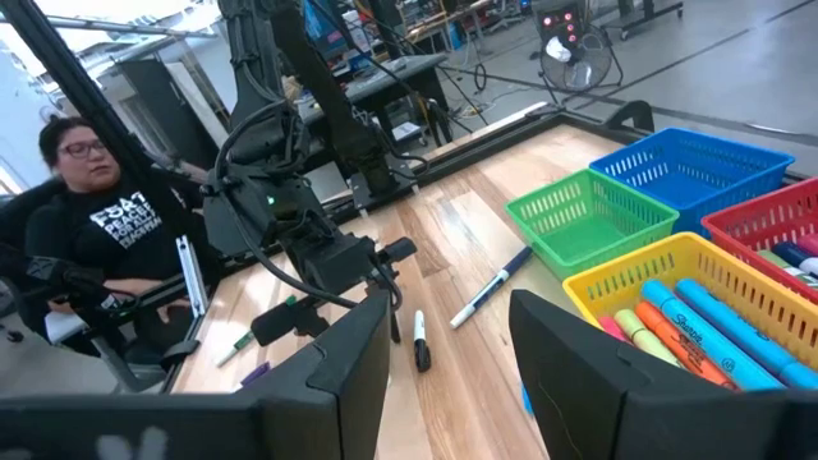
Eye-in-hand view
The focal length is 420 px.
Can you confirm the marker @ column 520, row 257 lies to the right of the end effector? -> yes
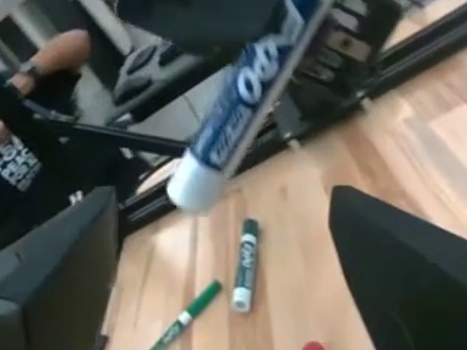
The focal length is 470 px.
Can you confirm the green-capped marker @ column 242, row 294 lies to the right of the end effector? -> yes
